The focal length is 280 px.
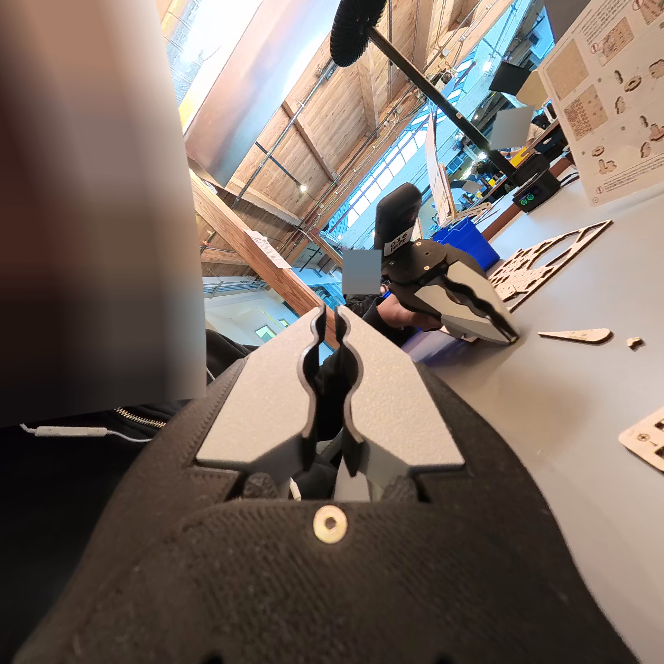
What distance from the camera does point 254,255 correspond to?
2166 mm

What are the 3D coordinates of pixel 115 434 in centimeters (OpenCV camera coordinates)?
(-18.4, 8.7, 23.7)

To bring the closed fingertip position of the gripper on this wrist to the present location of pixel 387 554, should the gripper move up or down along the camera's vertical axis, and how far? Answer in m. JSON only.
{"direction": "down", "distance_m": 0.051}

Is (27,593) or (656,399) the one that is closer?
(656,399)

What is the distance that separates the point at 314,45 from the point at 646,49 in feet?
9.52

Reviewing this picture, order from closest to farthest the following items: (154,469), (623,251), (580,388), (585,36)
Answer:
(154,469) → (580,388) → (623,251) → (585,36)

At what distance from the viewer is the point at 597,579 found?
95 millimetres

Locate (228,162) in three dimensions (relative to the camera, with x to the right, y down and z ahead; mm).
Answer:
(-865, -1418, 2334)

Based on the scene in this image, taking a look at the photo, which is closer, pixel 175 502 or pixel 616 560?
pixel 175 502

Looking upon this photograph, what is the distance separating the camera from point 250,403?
7.8 centimetres

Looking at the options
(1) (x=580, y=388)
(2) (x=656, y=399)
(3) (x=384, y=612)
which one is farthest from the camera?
(1) (x=580, y=388)

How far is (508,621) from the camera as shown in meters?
0.04

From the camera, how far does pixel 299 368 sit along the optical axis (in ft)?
0.30

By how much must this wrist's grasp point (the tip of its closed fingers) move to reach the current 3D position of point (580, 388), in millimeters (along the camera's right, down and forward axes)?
(144, 47, 8)

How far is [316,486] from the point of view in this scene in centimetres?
30.1

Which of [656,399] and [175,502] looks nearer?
[175,502]

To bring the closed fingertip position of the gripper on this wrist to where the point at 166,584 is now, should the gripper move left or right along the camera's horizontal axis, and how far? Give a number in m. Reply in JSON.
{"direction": "left", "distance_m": 0.025}

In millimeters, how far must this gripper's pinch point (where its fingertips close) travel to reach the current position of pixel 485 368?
186

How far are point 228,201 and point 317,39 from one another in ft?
7.37

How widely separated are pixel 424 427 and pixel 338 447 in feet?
1.15

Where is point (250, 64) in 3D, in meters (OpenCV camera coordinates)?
(-0.618, -2.043, 2.125)

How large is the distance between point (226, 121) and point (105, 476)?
2804mm

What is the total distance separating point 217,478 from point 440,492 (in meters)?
0.05

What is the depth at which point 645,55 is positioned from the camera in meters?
0.23

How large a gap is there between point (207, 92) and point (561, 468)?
2.77m

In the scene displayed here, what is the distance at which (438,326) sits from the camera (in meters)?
0.34

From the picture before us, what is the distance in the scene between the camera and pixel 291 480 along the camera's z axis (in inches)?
11.11
